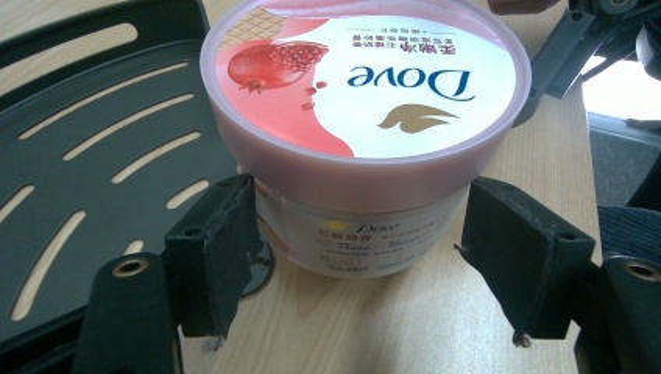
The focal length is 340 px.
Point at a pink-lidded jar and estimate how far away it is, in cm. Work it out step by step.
Location: (368, 98)
Opposite edges: (223, 138), (502, 138)
Span in pixels = 502 - 223 = 279 px
Physical span: about 6.8 cm
Distance from the camera = focal length * physical span / span in pixels = 340 * 6.8 / 279 = 8.3 cm
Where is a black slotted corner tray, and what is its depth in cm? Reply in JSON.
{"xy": [136, 81], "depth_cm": 24.4}
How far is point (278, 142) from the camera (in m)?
0.073
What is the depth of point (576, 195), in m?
0.188
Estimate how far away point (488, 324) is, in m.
0.147
